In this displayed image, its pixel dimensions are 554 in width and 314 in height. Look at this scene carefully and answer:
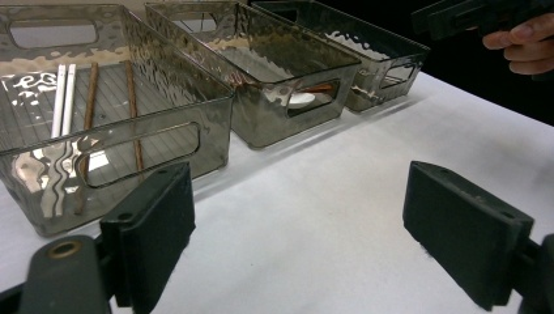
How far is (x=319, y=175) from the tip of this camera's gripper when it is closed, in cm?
17.4

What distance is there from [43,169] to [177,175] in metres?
0.127

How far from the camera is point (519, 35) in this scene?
10.51 inches

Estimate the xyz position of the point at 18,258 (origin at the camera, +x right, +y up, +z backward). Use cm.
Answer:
(-16.3, -6.4, -17.8)

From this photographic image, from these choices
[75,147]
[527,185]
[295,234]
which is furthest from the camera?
[527,185]

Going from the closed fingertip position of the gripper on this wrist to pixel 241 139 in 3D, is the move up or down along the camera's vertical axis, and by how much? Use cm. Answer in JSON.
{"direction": "up", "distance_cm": 2.7}

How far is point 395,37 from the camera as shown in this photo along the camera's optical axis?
460mm

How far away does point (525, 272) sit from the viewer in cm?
6.2

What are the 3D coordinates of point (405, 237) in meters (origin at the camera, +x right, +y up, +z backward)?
(0.110, -0.068, -0.241)

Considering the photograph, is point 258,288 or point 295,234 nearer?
point 258,288

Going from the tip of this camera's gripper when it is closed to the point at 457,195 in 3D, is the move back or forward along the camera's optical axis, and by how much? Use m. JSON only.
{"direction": "back", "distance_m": 0.039}

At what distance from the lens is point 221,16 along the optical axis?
46.4 centimetres

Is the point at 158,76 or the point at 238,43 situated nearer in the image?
the point at 158,76

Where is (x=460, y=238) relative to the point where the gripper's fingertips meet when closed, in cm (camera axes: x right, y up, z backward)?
(3.9, -1.4, 3.9)

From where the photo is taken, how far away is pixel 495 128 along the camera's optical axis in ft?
1.416

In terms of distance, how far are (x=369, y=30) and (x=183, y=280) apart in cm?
48.2

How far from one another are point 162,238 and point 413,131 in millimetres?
383

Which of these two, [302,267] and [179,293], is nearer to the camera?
[179,293]

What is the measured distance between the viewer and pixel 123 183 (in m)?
0.201

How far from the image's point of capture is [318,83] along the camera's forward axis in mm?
296

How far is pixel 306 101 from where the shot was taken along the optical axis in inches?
13.79

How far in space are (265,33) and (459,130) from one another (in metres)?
0.326

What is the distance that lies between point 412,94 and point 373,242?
34.0 centimetres

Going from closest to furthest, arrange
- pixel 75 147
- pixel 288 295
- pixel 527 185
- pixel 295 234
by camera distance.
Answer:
1. pixel 75 147
2. pixel 288 295
3. pixel 295 234
4. pixel 527 185

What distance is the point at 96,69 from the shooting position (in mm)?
361

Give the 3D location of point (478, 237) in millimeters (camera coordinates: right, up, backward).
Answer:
(50, -20, -69)

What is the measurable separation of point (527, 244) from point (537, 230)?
0.290 metres
